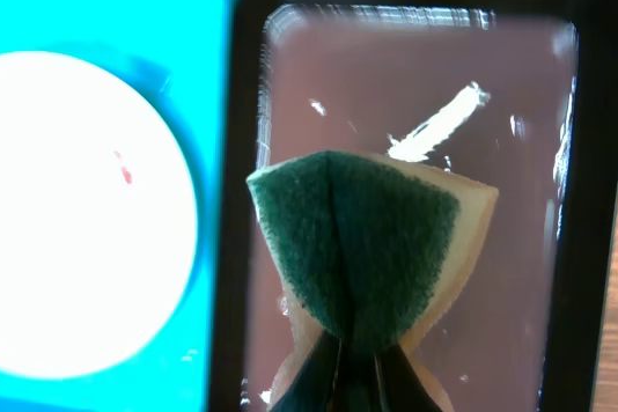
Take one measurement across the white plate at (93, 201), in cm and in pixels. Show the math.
True size ~ 18.4 cm
Opposite edges: (93, 66), (93, 372)
Apparent size = 372 - 66 = 306 px
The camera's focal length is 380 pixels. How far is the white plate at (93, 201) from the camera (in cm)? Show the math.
Depth = focal length * true size / apparent size = 380 * 18.4 / 306 = 22.8 cm
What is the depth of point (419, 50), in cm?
20.4
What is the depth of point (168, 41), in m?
0.221
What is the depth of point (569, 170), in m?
0.197
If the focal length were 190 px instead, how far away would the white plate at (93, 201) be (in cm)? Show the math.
Depth = focal length * true size / apparent size = 190 * 18.4 / 306 = 11.4 cm
